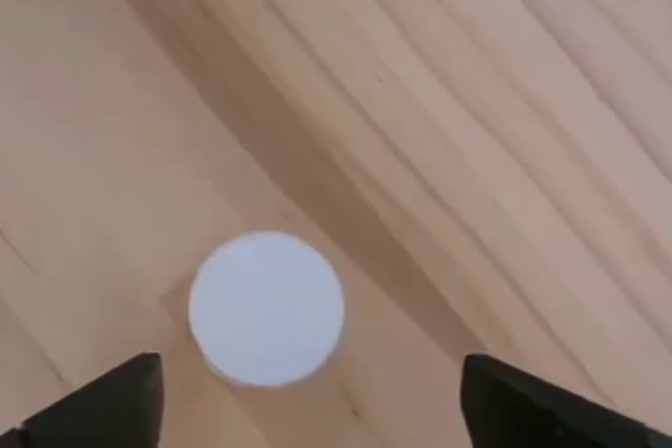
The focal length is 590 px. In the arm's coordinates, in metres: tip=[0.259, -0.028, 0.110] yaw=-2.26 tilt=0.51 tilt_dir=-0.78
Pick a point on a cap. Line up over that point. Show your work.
Cap: pixel (267, 308)
Going straight down, the gripper lands at: (293, 370)
Error right in the picture ≈ -0.007 m
Error up in the picture ≈ 0.018 m
Picture right, in the arm's axes = (cos(yaw), sin(yaw)) = (cos(-2.26), sin(-2.26)) = (-0.636, -0.772)
Picture up, in the arm's axes = (-sin(yaw), cos(yaw)) = (0.772, -0.636)
Move = error right × picture right + error up × picture up = -0.007 × (-0.636, -0.772) + 0.018 × (0.772, -0.636) = (0.018, -0.006) m
Target = tip + move = (0.259, -0.028) + (0.018, -0.006) = (0.277, -0.034) m
Length of the move = √(0.018² + (-0.006)²) = 0.019 m
Lined up before moving (within 0.02 m)? 0.019 < 0.02, so yes
